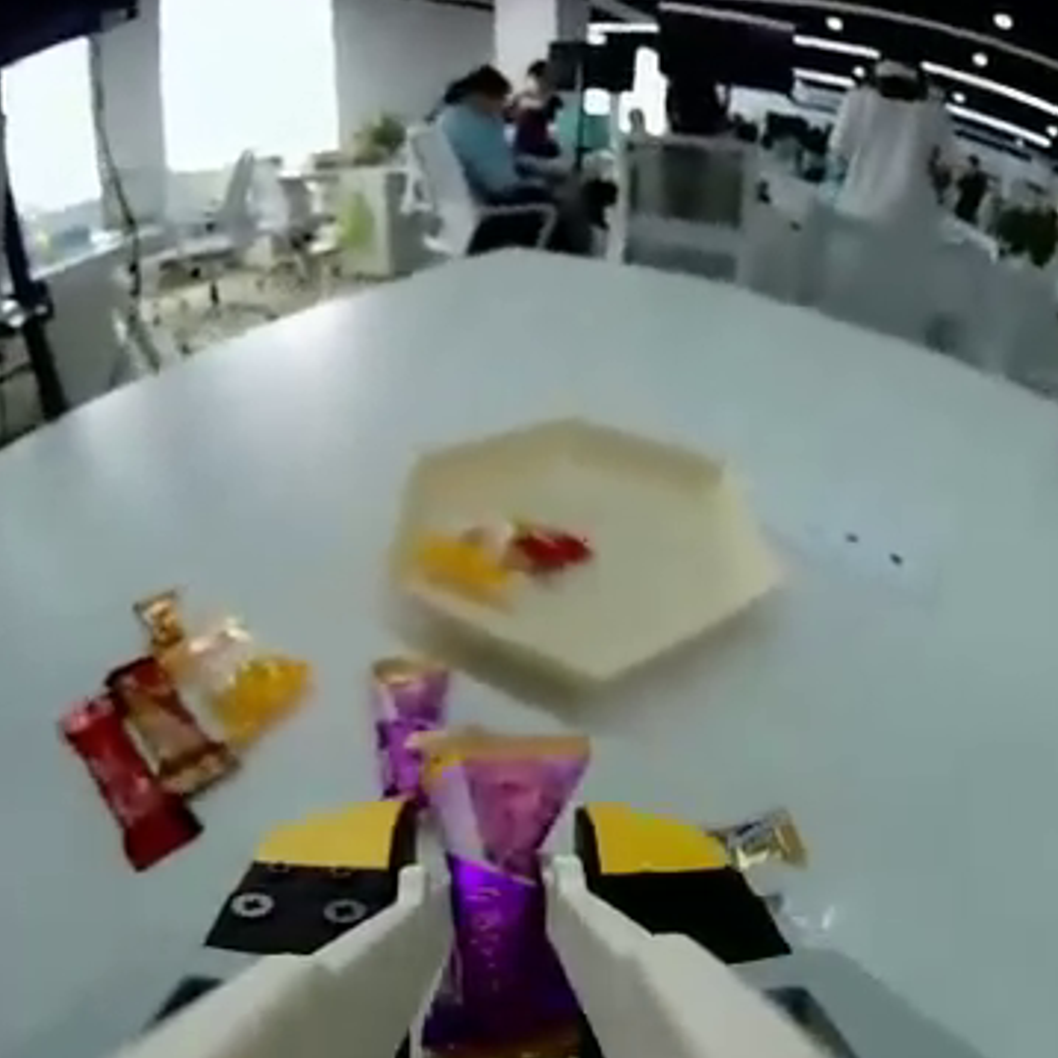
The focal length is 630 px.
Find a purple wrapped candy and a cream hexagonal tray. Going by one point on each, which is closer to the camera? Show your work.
Purple wrapped candy: at (505, 820), depth ≈ 11.1 cm
Cream hexagonal tray: at (682, 584), depth ≈ 32.5 cm
Depths: 11.1 < 32.5
Closer to the camera: purple wrapped candy
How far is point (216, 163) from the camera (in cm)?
401.9
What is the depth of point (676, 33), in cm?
196.9
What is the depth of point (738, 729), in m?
0.258
